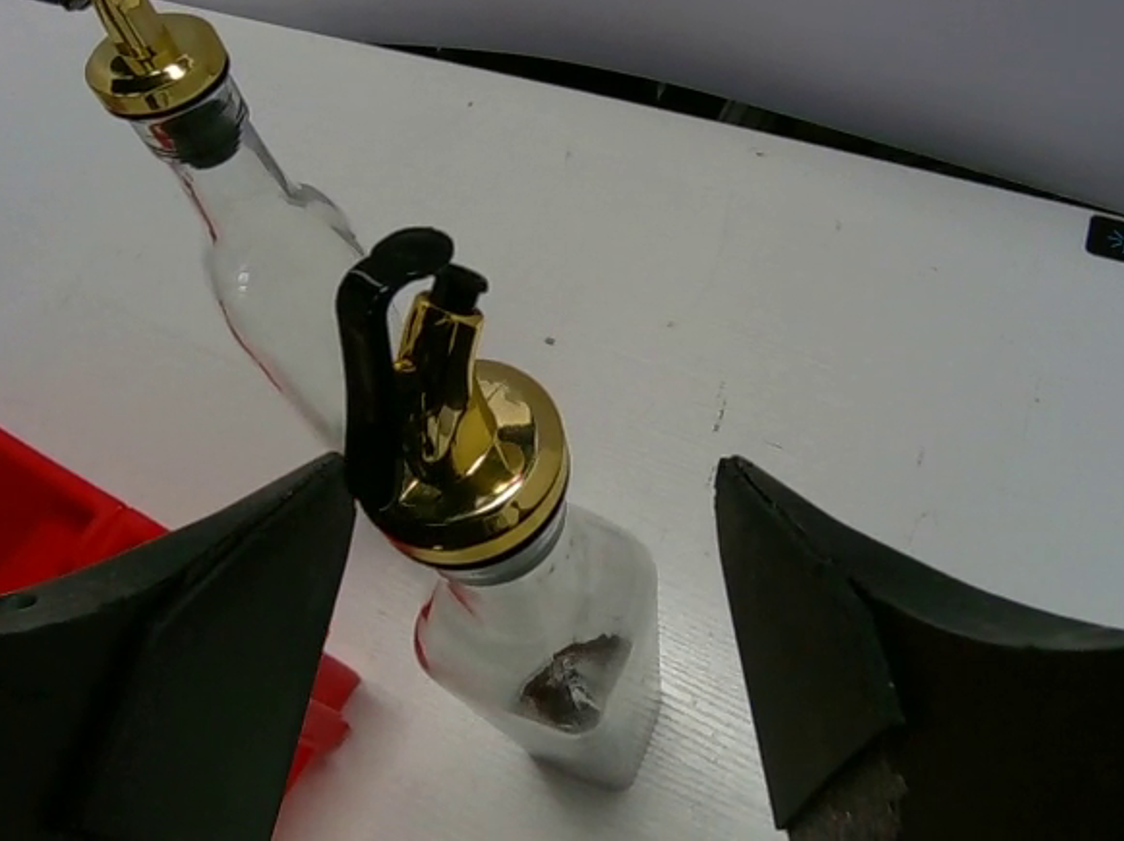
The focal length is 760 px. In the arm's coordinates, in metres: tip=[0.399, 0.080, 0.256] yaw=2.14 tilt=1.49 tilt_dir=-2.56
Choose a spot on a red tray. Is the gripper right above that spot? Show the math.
Red tray: pixel (8, 542)
Spot straight below the gripper: (533, 472)
Gap right in the picture ≈ -0.326 m
Gap up in the picture ≈ 0.088 m (measured in the arm's xy plane; from this camera angle, the point appears below the landing spot)
Picture right, in the arm's axes = (cos(yaw), sin(yaw)) = (cos(2.14), sin(2.14)) = (-0.539, 0.842)
Picture up, in the arm's axes = (-sin(yaw), cos(yaw)) = (-0.842, -0.539)
Move = gap right · picture right + gap up · picture up = -0.326 · (-0.539, 0.842) + 0.088 · (-0.842, -0.539) = (0.102, -0.322) m
New position = tip + move = (0.399, 0.080) + (0.102, -0.322) = (0.501, -0.242) m
Length of the move = √(0.102² + (-0.322)²) = 0.338 m
Lined up (within 0.02 m)? 0.338 ≥ 0.02, so no
